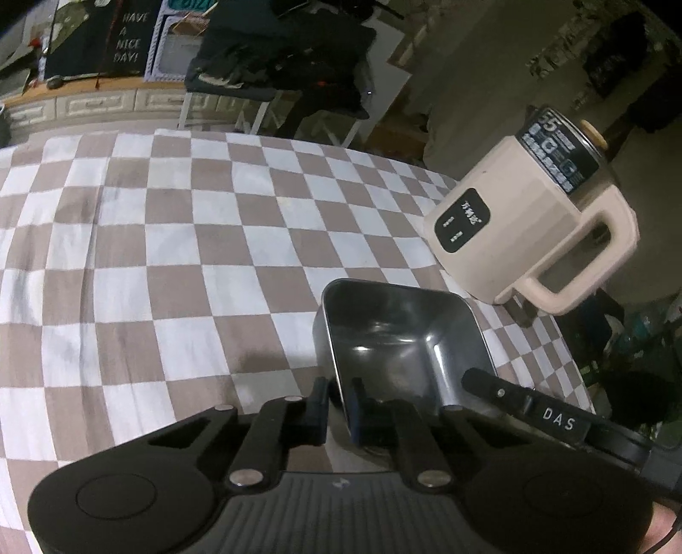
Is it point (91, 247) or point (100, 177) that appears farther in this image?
point (100, 177)

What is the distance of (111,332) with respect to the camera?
0.155m

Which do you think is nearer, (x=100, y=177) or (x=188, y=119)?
(x=100, y=177)

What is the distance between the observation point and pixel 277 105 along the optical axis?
1.306 meters

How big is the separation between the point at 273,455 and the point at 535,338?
16.21 inches

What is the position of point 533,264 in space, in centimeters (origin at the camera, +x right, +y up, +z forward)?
(20.8, 4.9, 29.3)

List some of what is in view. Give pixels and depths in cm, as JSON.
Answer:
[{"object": "brown-and-white checked tablecloth", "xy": [170, 255], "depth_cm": 20.0}, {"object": "cream electric kettle", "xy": [524, 225], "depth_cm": 26.6}, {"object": "square dark metal bowl", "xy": [405, 331], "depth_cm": 23.5}]

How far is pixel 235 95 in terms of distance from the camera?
1054 mm

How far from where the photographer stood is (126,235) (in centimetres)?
18.8

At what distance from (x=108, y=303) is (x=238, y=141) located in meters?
0.224

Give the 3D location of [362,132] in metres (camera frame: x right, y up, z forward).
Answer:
(0.161, 1.211, 1.921)

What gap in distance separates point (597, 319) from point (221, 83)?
2.132 m

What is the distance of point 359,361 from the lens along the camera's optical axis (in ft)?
0.704

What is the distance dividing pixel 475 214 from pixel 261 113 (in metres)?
1.283

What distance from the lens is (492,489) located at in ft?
0.169

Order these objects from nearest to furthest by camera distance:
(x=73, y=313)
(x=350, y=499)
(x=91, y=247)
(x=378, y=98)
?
(x=350, y=499)
(x=73, y=313)
(x=91, y=247)
(x=378, y=98)

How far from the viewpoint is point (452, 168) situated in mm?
2269

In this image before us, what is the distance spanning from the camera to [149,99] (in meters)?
1.205
